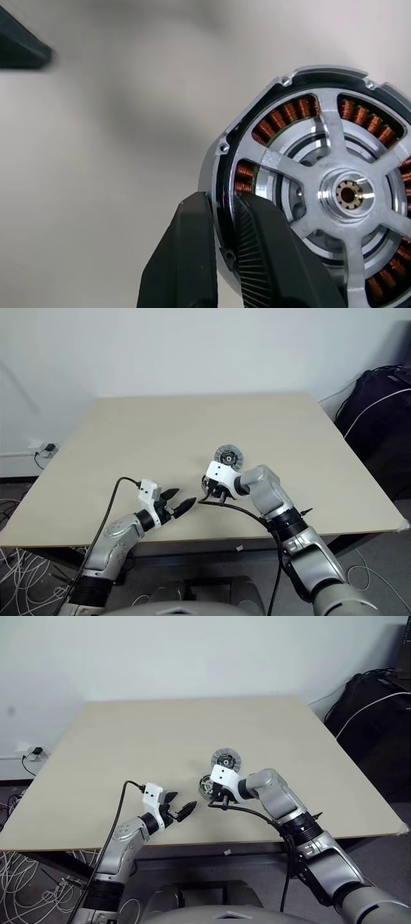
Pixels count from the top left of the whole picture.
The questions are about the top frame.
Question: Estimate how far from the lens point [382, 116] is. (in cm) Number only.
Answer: 10.6

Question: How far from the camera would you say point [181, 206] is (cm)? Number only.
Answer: 8.1

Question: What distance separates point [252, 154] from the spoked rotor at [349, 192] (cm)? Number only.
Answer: 3.0

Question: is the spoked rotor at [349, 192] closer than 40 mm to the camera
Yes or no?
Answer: No.

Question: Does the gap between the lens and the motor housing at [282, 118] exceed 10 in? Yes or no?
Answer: No.

